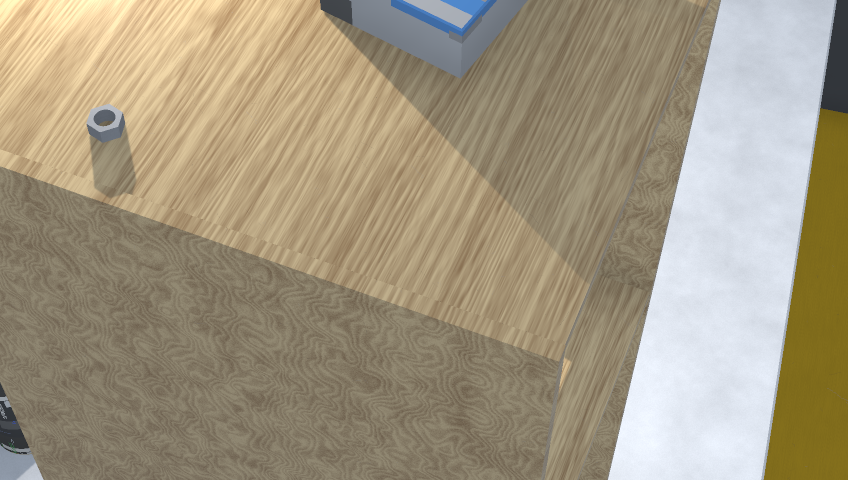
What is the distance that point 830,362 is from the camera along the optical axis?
7.238 feet

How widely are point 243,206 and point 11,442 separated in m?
0.604

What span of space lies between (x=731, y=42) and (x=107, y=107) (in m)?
0.890

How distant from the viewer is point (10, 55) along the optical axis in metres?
0.615

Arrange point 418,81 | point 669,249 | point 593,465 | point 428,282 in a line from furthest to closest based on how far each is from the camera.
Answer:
point 669,249 → point 593,465 → point 418,81 → point 428,282

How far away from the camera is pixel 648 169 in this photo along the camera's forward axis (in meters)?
0.791

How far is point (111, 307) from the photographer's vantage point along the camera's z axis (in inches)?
25.16

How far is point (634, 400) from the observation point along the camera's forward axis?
3.781ft

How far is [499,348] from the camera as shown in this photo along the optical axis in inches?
21.28

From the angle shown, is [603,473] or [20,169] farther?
[603,473]

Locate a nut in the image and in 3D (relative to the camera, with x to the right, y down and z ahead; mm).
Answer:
[103,116], at (-127, -49, 593)

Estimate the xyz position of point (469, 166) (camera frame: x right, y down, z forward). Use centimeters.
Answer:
(1.8, -2.9, 58.3)

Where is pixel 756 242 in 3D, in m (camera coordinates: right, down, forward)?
(0.276, 0.002, 1.240)

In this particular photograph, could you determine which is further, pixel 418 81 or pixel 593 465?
pixel 593 465

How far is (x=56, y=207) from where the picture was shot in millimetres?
589

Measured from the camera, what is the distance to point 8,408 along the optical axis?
3.480ft

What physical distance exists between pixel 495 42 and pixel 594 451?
0.493 meters

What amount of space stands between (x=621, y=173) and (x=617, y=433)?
1.528 ft
